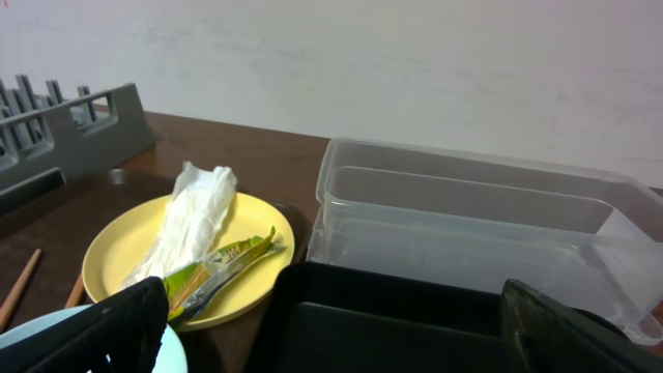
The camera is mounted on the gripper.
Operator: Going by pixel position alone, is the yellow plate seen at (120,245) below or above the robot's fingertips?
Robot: Above
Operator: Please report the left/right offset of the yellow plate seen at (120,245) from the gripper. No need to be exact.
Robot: Left by 20 centimetres
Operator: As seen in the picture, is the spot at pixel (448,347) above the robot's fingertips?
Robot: No
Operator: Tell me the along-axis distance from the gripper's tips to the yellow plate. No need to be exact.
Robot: 20 centimetres
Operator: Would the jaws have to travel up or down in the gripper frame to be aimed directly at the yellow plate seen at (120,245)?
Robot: Down
